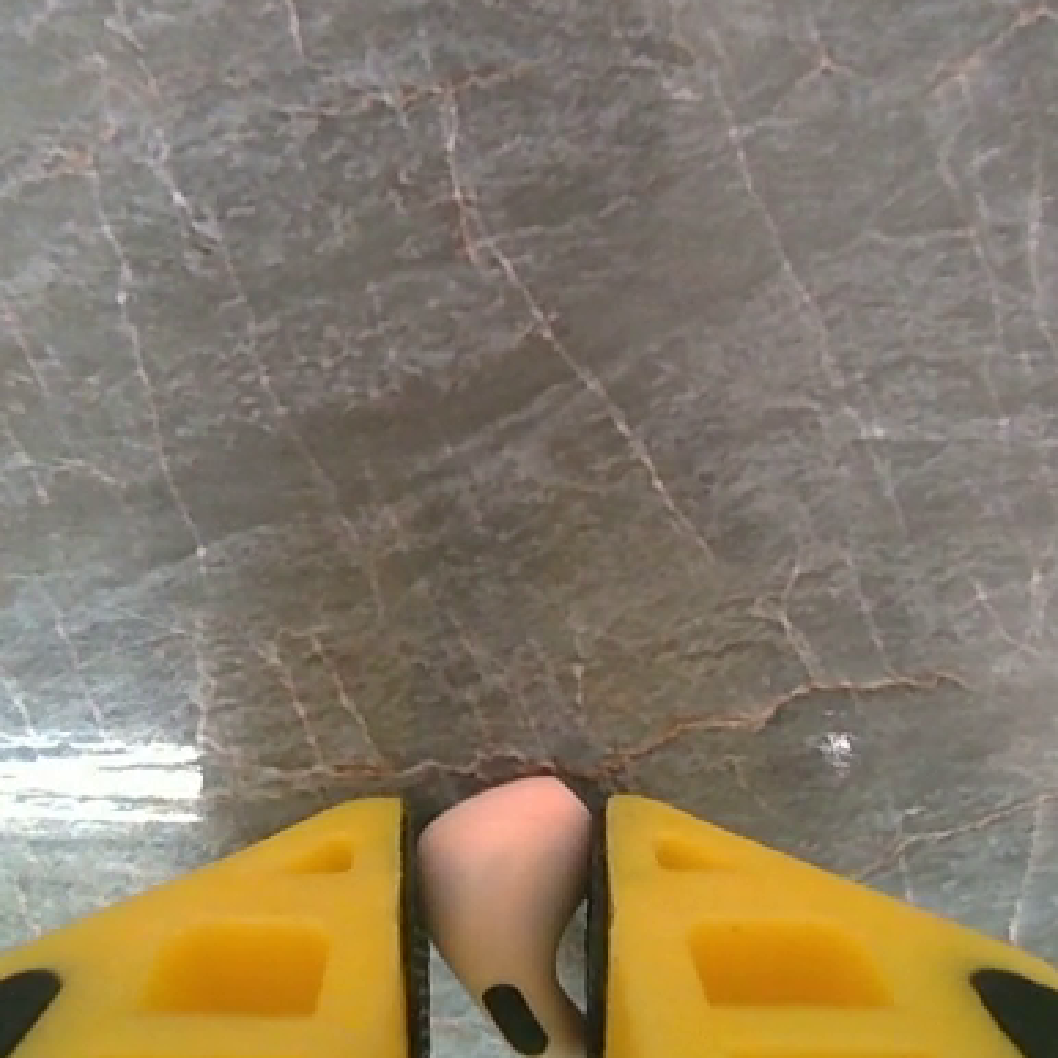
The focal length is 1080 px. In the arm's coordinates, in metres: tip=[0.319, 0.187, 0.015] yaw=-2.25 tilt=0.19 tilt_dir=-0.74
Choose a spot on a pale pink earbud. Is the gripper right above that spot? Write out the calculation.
Pale pink earbud: at (502, 856)
Spot straight below the gripper: (514, 851)
Gap right in the image ≈ -0.001 m
Gap up in the image ≈ 0.003 m
Image right, in the arm's axes = (cos(yaw), sin(yaw)) = (cos(-2.25), sin(-2.25)) = (-0.628, -0.778)
Image up, in the arm's axes = (-sin(yaw), cos(yaw)) = (0.778, -0.628)
Move = gap right * image right + gap up * image up = -0.001 * (-0.628, -0.778) + 0.003 * (0.778, -0.628) = (0.003, -0.001) m
Target = tip + move = (0.319, 0.187) + (0.003, -0.001) = (0.322, 0.186) m
Distance to move = sqrt(0.003^2 + (-0.001)^2) = 0.003 m
Lined up (within 0.02 m)? 0.003 < 0.02, so yes
